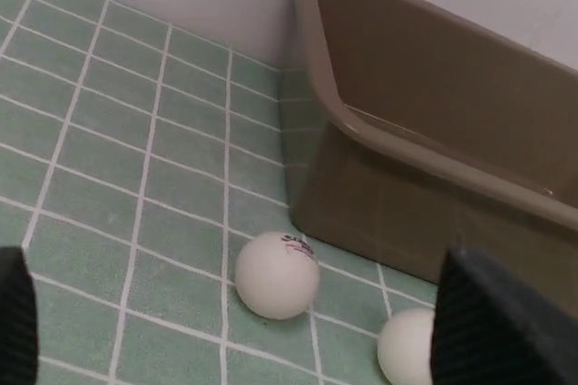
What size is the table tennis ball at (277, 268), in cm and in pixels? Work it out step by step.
Real span ~ 3.9 cm
Edges: (272, 318), (281, 232)
Apparent span = sqrt((281 - 272)**2 + (318 - 232)**2) = 86 px
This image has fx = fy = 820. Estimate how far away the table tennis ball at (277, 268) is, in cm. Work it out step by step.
Depth = focal length * real span / apparent span = 820 * 3.9 / 86 = 37.2 cm
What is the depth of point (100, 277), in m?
0.37
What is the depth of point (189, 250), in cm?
40.7
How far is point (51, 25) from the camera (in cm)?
52.5
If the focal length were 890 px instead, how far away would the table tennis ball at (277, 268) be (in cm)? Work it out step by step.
Depth = focal length * real span / apparent span = 890 * 3.9 / 86 = 40.4 cm
